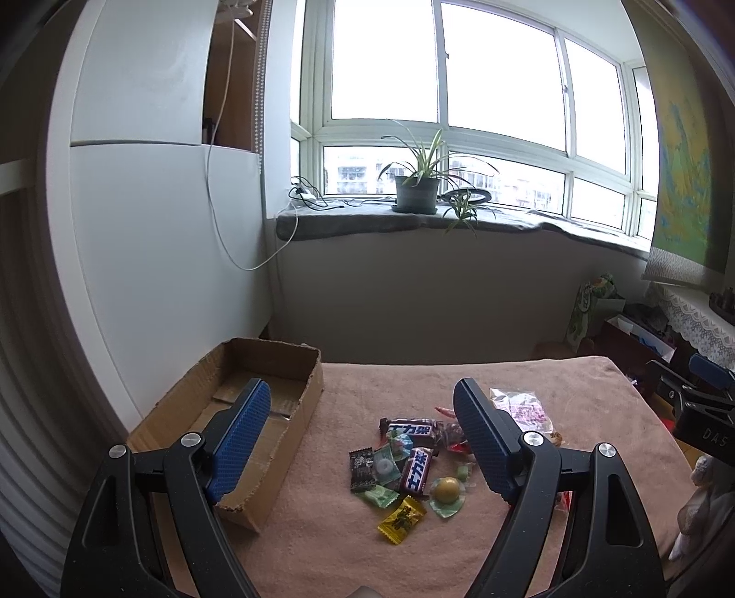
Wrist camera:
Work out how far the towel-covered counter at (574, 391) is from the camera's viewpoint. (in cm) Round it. 36 centimetres.
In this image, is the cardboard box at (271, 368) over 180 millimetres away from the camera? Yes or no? Yes.
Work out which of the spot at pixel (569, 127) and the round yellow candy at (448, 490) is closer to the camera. The round yellow candy at (448, 490).
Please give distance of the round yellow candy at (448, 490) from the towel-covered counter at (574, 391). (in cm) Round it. 30 centimetres.
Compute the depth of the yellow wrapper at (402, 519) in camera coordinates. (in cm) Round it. 21 centimetres.
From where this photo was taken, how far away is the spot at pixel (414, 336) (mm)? 921 millimetres.
